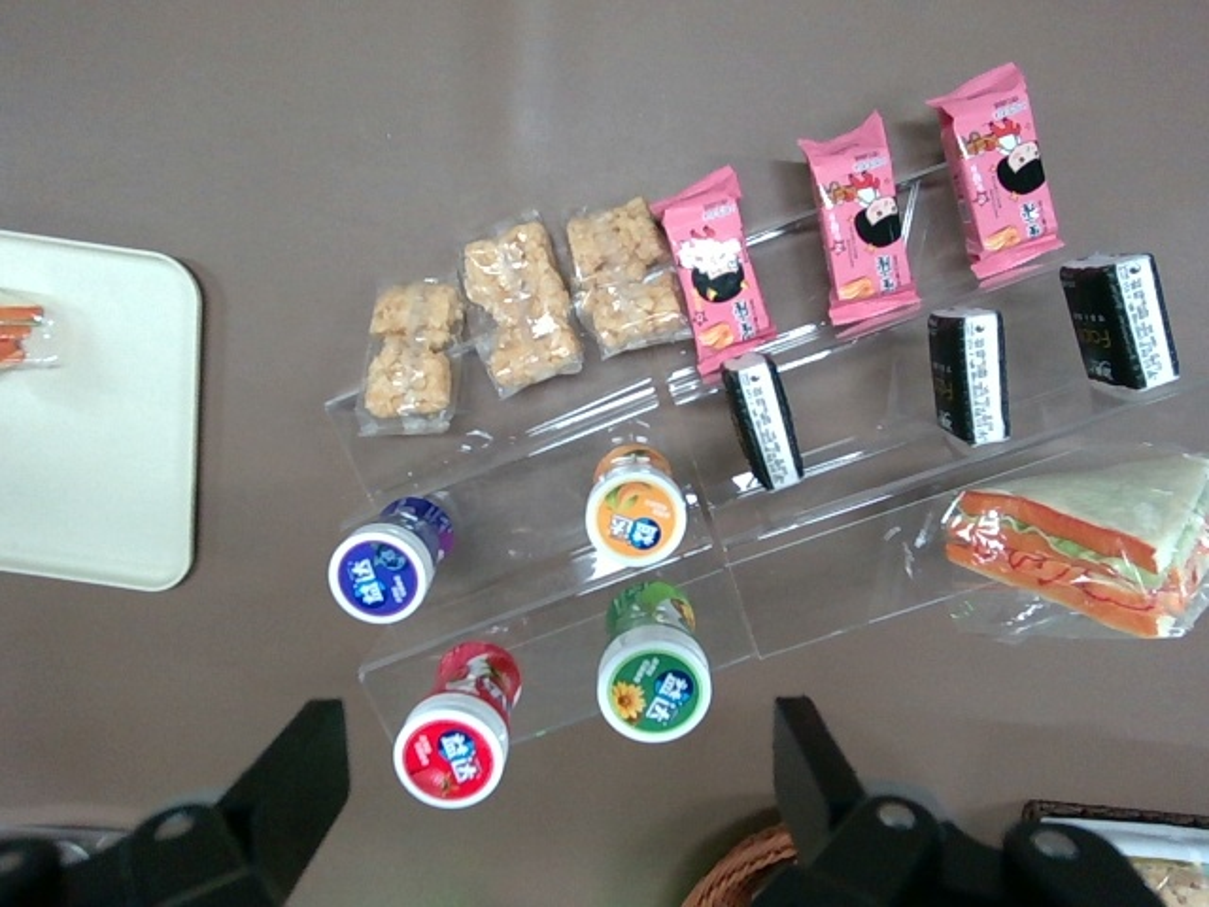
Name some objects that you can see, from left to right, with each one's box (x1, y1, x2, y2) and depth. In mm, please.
1. white tray: [0, 231, 200, 591]; 566 mm
2. clear plastic tray: [327, 164, 1203, 741]; 578 mm
3. blue-capped white bottle: [329, 497, 453, 624]; 402 mm
4. wrapped cereal bar: [357, 280, 465, 435]; 499 mm
5. wrapped cereal bar: [463, 217, 582, 397]; 503 mm
6. wrapped cereal bar: [567, 197, 691, 357]; 491 mm
7. pink snack packet: [652, 166, 776, 380]; 464 mm
8. clear plastic tray: [729, 378, 1209, 658]; 574 mm
9. pink snack packet: [799, 111, 920, 325]; 457 mm
10. pink snack packet: [928, 62, 1064, 280]; 451 mm
11. wrapped sandwich: [945, 455, 1209, 637]; 316 mm

